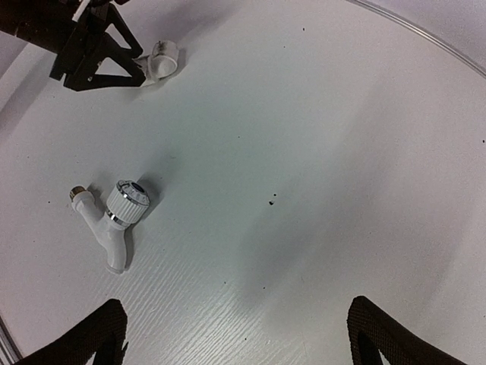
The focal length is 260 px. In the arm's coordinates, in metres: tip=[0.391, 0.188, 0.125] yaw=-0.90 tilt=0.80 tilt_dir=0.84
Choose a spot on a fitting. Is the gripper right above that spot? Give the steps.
Fitting: at (163, 61)
Spot straight below the gripper: (264, 288)
Gap right in the image ~ -0.106 m
Gap up in the image ~ 0.243 m
Image right, in the arm's axes = (cos(yaw), sin(yaw)) = (cos(-0.90), sin(-0.90)) = (0.622, -0.783)
Image up, in the arm's axes = (-sin(yaw), cos(yaw)) = (0.783, 0.622)
Move = gap right * image right + gap up * image up = -0.106 * (0.622, -0.783) + 0.243 * (0.783, 0.622) = (0.124, 0.234) m
Goal = tip + move = (0.391, 0.188) + (0.124, 0.234) = (0.515, 0.422) m
Length of the move = sqrt(0.124**2 + 0.234**2) = 0.265 m
Lined up (within 0.02 m)? 0.265 >= 0.02, so no
